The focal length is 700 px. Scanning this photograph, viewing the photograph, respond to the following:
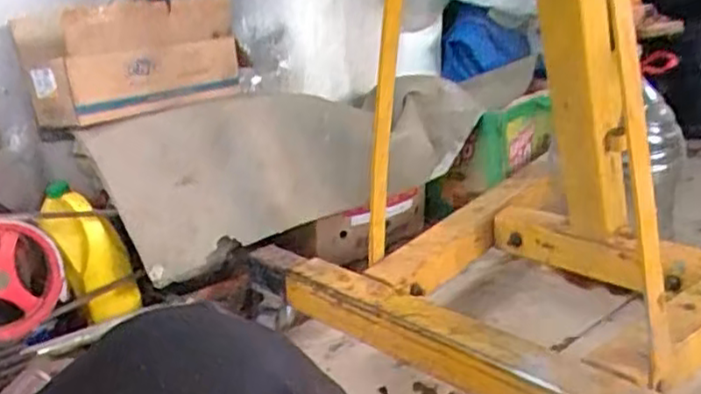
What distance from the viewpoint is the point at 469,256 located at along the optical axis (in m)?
1.343

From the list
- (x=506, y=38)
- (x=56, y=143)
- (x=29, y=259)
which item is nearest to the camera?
(x=29, y=259)

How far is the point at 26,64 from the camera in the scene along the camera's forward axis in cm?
121.7

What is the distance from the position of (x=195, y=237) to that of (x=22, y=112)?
0.405m

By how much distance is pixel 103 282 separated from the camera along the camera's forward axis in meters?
1.178

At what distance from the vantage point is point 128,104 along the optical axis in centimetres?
117.4

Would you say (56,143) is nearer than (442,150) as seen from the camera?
Yes

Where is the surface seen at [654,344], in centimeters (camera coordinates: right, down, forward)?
(38.2, 18.5, 87.5)

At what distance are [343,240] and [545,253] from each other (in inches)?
16.95

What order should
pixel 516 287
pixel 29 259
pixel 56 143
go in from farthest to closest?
pixel 516 287, pixel 56 143, pixel 29 259

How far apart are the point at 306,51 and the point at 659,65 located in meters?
0.837

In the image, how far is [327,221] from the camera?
1.494 m

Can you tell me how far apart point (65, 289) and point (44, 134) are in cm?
30.8

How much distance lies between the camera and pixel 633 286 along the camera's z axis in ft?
4.126

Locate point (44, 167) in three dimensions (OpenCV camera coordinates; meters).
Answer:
(-0.564, -0.054, 1.285)

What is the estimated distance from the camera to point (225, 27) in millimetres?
1412

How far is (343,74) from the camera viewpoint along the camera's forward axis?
1.662 meters

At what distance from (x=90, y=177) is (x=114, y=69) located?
240 millimetres

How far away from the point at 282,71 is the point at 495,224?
648 mm

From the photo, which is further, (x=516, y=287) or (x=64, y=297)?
(x=516, y=287)

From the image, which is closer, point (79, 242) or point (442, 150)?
point (79, 242)

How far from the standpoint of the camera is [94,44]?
1.145 m

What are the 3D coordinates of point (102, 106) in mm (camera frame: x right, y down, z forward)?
(-414, -152, 1166)
